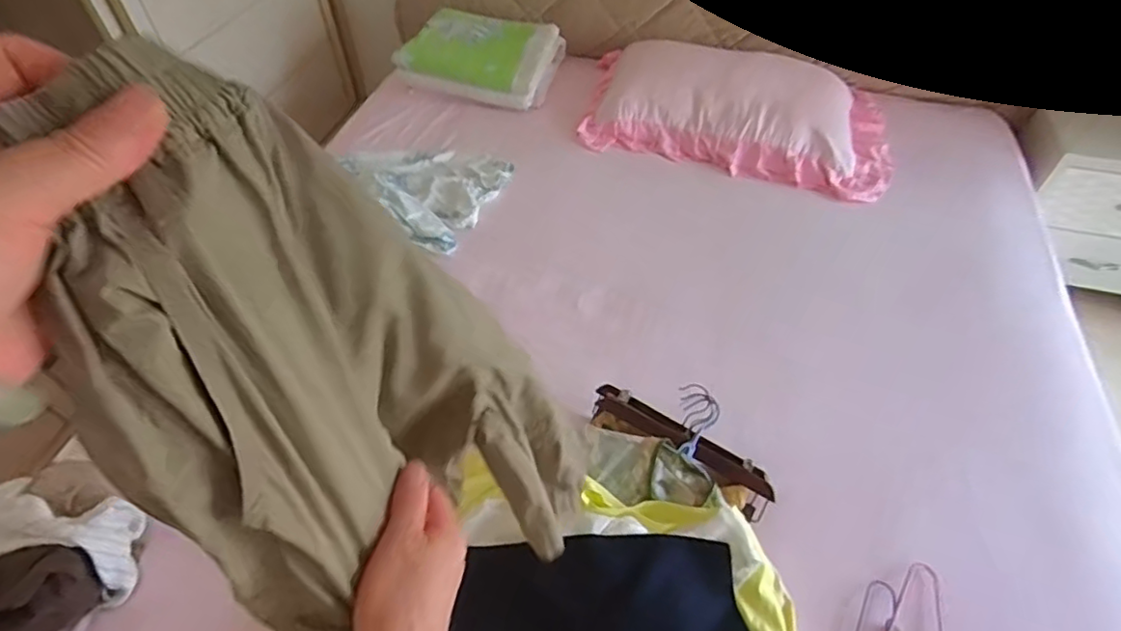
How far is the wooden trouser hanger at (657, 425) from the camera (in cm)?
102.2
